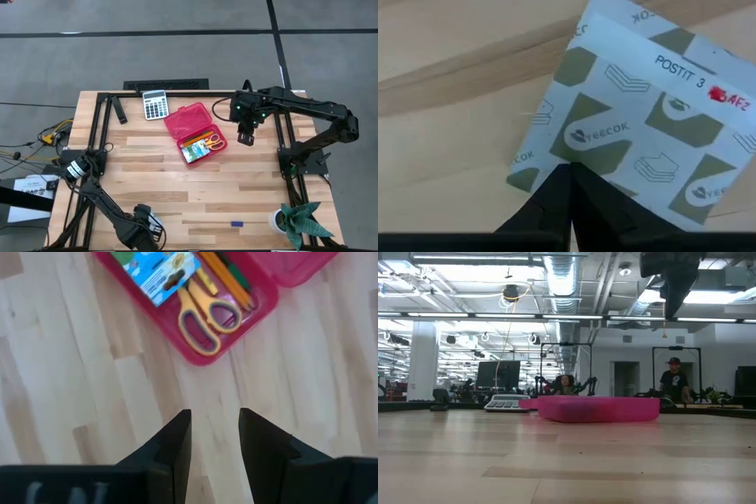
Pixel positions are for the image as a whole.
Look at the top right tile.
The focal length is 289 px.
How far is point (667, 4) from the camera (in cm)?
9.2
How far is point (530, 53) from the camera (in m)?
0.100
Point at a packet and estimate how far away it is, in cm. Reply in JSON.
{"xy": [659, 136], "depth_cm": 10.5}
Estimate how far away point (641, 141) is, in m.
0.106
